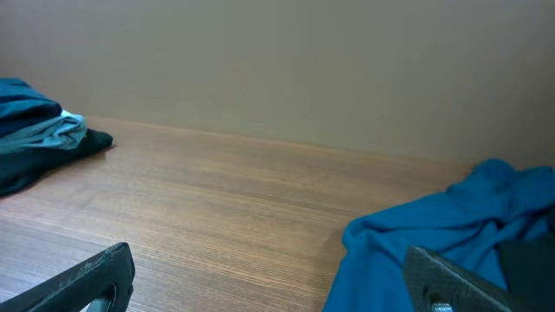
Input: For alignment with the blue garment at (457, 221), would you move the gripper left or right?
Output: right
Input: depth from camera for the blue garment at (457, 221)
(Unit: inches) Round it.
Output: 15
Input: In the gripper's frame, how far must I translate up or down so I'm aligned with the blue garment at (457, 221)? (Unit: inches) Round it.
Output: 6 down
